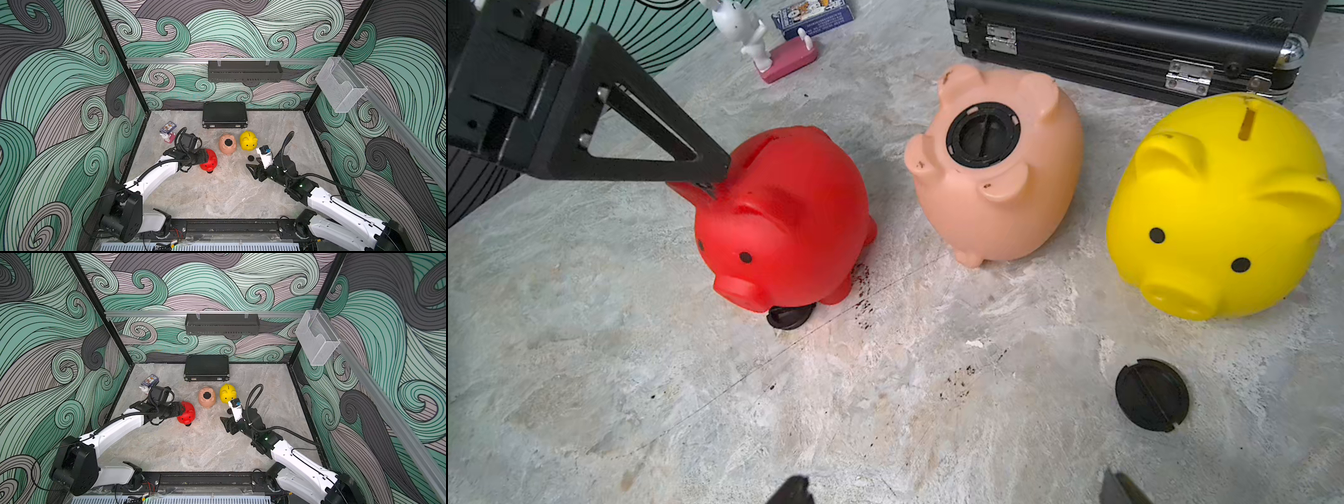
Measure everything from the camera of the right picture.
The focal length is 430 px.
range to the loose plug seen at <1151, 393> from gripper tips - 19.0 cm
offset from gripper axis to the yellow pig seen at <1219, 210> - Right: 12.4 cm, then up: 1.8 cm
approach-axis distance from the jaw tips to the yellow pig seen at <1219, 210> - 12.1 cm
